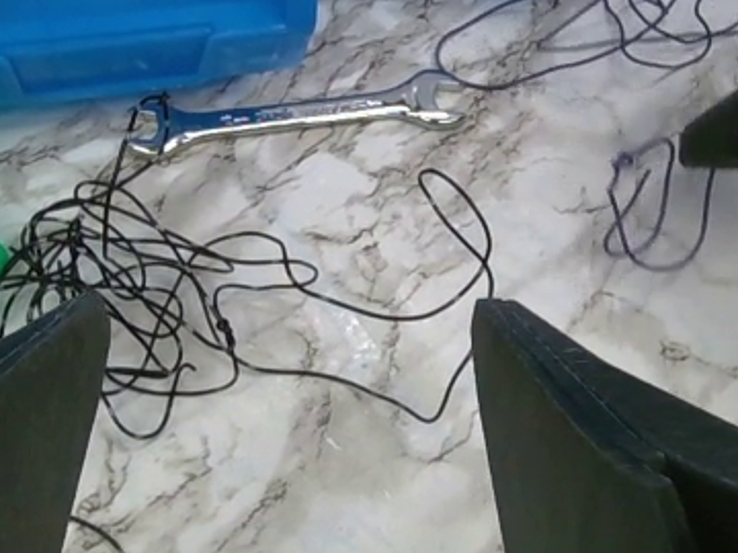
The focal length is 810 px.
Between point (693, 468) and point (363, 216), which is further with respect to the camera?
point (363, 216)

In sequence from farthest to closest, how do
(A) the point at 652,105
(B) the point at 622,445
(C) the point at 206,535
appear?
(A) the point at 652,105
(C) the point at 206,535
(B) the point at 622,445

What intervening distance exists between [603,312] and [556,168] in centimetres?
6.8

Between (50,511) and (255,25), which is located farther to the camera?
(255,25)

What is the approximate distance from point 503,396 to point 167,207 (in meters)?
0.210

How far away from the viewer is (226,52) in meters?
0.295

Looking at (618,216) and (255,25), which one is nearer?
(255,25)

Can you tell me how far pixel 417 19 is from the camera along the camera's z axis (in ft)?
1.228

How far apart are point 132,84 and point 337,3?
0.115 meters

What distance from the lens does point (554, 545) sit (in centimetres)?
10.7

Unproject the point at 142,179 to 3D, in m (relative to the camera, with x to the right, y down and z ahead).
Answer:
(-0.090, -0.039, 0.313)

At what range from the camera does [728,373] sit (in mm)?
341

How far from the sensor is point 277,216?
320mm

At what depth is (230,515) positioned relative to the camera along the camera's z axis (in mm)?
275

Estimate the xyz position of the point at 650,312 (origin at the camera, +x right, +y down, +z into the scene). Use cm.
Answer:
(11.8, 1.5, 34.3)

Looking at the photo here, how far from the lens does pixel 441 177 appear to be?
34.4 centimetres

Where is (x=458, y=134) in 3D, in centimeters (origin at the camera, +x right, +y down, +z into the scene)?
(3.9, -6.3, 35.5)

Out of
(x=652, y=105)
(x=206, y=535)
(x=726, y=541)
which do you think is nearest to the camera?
(x=726, y=541)

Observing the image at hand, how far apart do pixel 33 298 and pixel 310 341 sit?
102 mm

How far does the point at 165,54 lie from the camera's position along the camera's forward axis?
0.288 m

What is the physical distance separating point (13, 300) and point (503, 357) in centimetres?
21.3

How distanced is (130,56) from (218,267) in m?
0.085

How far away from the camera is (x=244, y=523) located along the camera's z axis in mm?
275
